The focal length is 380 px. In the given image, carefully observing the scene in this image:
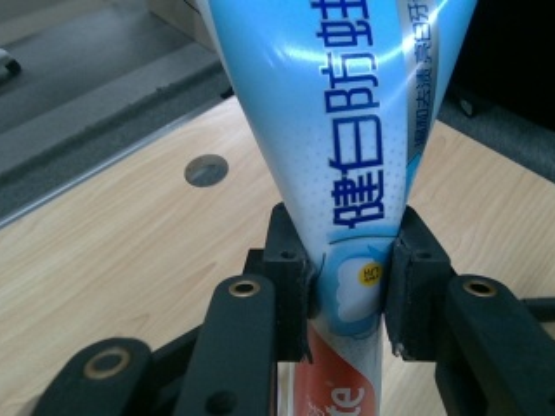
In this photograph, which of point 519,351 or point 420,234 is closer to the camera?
point 519,351

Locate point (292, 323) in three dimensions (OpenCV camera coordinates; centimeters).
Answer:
(0.3, 2.5, 8.0)

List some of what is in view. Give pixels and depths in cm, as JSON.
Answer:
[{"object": "light-blue toothpaste tube", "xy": [342, 130], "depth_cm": 7.0}]

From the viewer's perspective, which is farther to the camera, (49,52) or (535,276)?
(49,52)

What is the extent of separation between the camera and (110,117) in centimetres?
146.4

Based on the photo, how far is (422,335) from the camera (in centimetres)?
7.7

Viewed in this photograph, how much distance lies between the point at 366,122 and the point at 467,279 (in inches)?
1.42

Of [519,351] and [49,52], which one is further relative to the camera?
[49,52]

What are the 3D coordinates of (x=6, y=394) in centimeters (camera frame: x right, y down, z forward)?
(-20.8, 14.3, 30.2)

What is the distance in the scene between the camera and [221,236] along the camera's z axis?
1.225 feet

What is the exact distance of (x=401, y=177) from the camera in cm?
7.6

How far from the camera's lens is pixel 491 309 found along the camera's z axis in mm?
62

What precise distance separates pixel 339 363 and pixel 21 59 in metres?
2.143

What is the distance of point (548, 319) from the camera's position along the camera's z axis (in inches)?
10.68

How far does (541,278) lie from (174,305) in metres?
0.325

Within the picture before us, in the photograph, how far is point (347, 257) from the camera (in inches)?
3.25

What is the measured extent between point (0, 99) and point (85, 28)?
22.51 inches

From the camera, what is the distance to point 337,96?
0.068 meters
